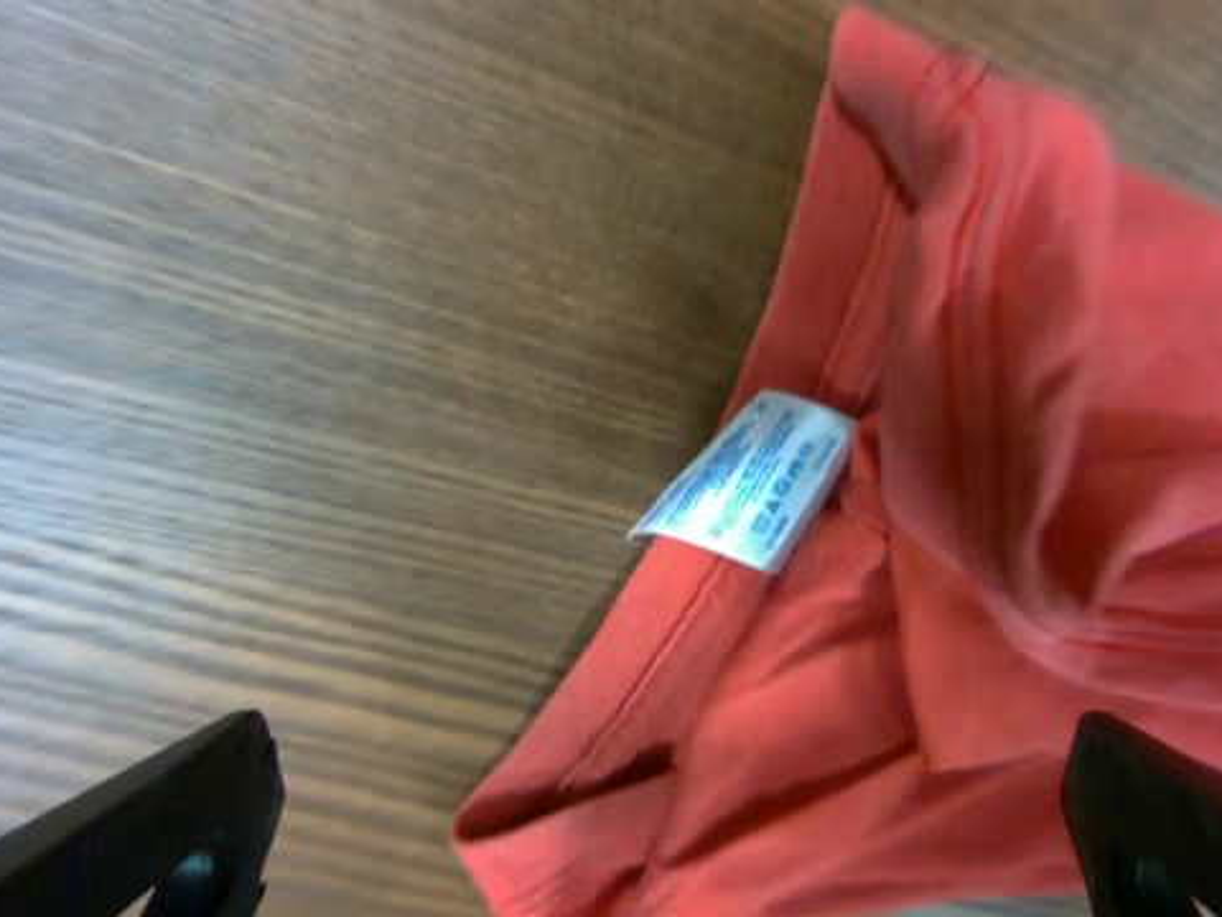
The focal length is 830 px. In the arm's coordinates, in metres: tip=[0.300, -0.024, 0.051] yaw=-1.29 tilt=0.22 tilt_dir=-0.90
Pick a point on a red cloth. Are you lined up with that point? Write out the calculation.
Red cloth: pixel (833, 785)
Going straight down, the gripper lands at: (603, 514)
Gap right in the image ~ 0.045 m
Gap up in the image ~ -0.059 m
Image right, in the arm's axes = (cos(yaw), sin(yaw)) = (cos(-1.29), sin(-1.29)) = (0.277, -0.961)
Image up, in the arm's axes = (-sin(yaw), cos(yaw)) = (0.961, 0.277)
Move = gap right * image right + gap up * image up = 0.045 * (0.277, -0.961) + (-0.059) * (0.961, 0.277) = (-0.044, -0.060) m
Target = tip + move = (0.300, -0.024) + (-0.044, -0.060) = (0.256, -0.084) m
Distance to move = sqrt((-0.044)**2 + (-0.060)**2) = 0.074 m
Lined up (within 0.02 m)? 0.074 >= 0.02, so no
